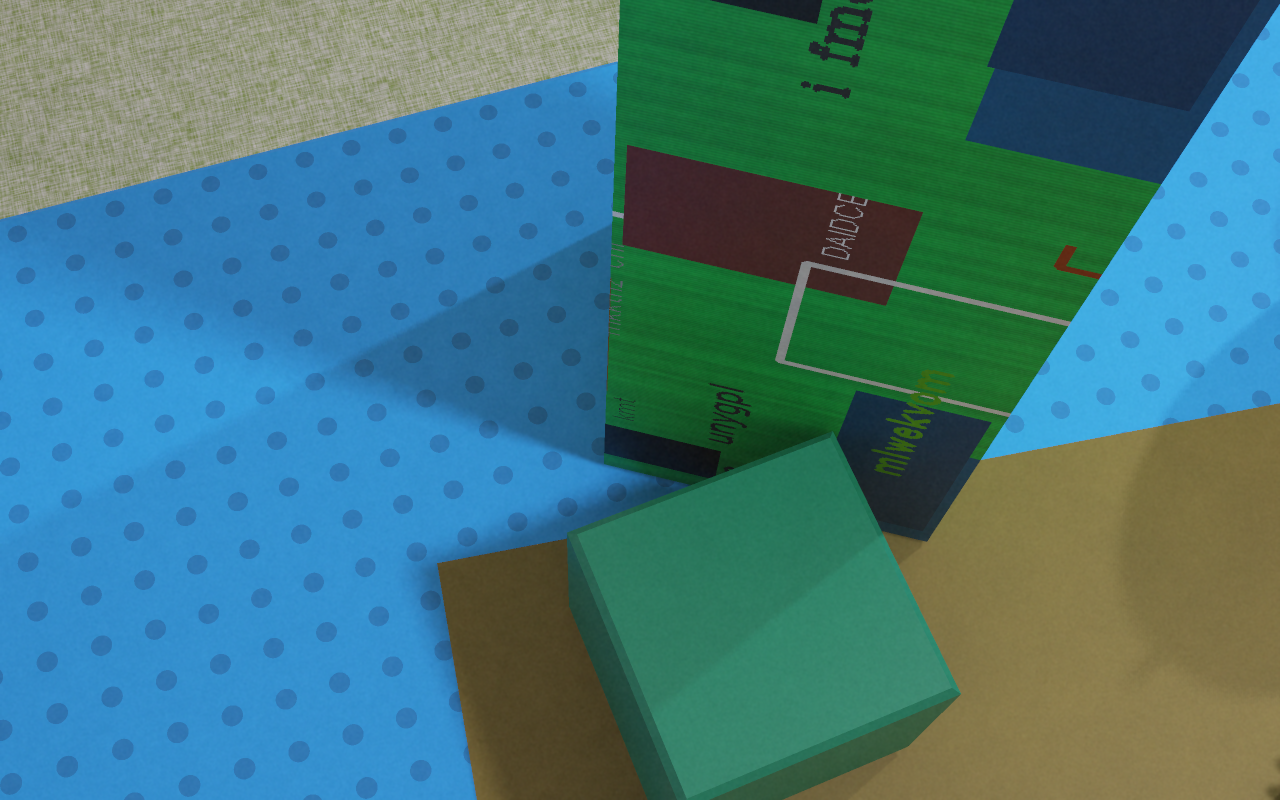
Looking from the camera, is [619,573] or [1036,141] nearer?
[1036,141]

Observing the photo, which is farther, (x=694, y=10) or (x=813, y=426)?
(x=813, y=426)

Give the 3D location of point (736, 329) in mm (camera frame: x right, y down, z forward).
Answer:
(16, -12, 268)

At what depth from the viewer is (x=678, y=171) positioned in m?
0.227

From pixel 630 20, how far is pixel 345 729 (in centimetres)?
17.7

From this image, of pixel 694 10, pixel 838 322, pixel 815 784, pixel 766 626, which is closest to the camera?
pixel 694 10

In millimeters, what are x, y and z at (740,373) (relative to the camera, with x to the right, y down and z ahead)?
(18, -5, 284)

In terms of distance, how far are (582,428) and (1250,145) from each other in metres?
0.173

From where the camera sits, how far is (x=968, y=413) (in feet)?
0.907

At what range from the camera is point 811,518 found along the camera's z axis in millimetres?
286

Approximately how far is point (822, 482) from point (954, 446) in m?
0.025

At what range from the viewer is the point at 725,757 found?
0.884ft

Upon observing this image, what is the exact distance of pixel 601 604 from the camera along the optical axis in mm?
279

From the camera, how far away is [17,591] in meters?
0.330

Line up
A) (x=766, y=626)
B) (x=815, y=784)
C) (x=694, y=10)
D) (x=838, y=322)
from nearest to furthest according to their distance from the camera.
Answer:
(x=694, y=10), (x=838, y=322), (x=766, y=626), (x=815, y=784)

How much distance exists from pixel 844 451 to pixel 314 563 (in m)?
0.113

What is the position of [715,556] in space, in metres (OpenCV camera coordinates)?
(0.013, 0.027, 0.283)

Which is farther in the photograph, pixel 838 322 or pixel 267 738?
pixel 267 738

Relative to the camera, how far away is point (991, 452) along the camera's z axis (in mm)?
349

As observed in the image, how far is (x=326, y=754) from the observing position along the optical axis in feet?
1.047

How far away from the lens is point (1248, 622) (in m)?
0.336

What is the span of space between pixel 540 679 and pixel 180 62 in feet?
3.296

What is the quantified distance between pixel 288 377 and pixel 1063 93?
206mm
